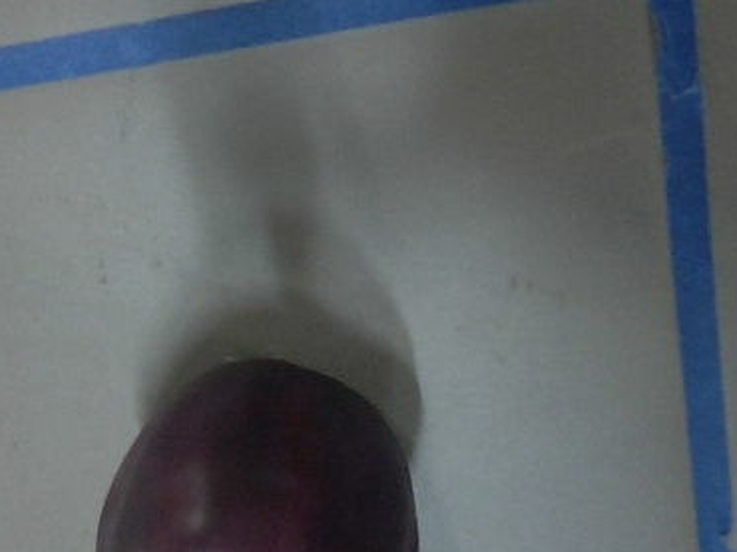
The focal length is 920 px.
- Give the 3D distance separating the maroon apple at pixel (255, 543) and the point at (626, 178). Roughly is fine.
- 5in
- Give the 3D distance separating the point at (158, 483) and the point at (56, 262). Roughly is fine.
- 3in
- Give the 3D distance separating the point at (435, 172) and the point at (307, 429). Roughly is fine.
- 3in
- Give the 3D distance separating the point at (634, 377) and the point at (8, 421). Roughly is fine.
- 7in
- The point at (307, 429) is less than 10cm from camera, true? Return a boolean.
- false
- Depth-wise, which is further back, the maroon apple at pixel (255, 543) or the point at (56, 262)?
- the point at (56, 262)
